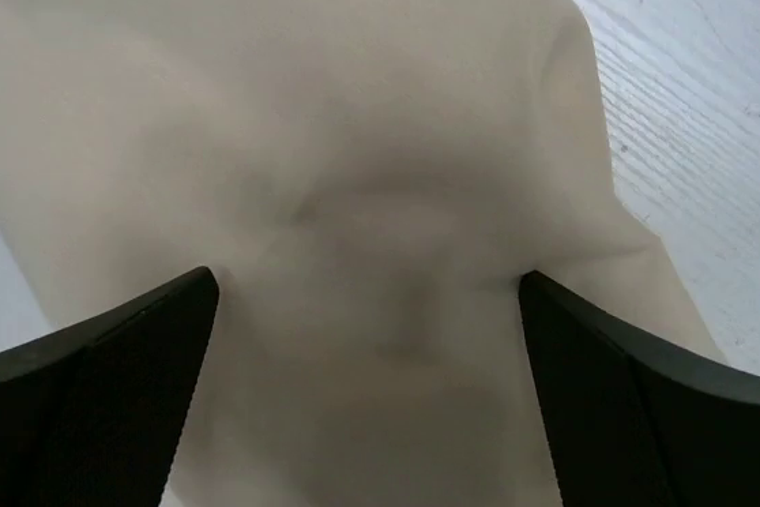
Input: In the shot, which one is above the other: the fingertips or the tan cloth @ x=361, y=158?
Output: The tan cloth @ x=361, y=158 appears above the fingertips in the shot.
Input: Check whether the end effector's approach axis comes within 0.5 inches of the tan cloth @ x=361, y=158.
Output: No
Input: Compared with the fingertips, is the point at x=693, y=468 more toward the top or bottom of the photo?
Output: The point at x=693, y=468 is nearer the bottom of the photo than the fingertips.
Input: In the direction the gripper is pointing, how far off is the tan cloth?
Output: About 0.9 inches, forward only.
